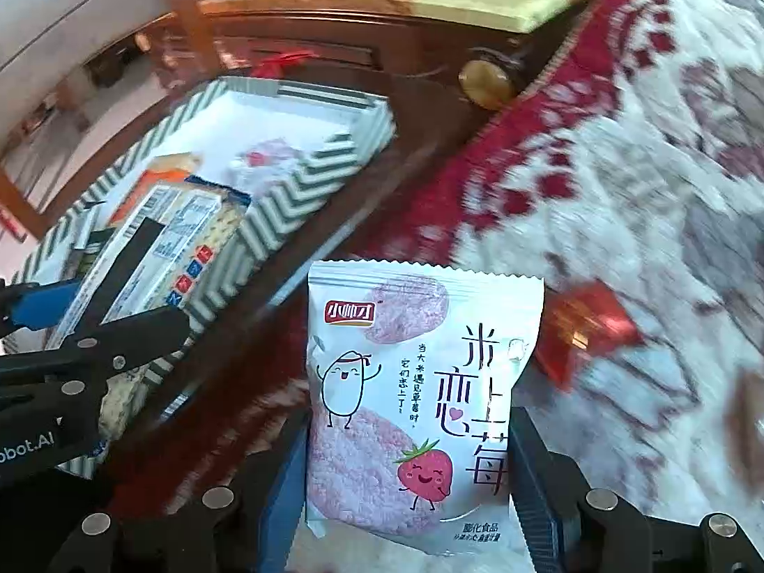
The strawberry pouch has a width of 52 mm.
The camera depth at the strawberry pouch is 107 mm.
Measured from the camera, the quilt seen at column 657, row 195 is 259 mm away.
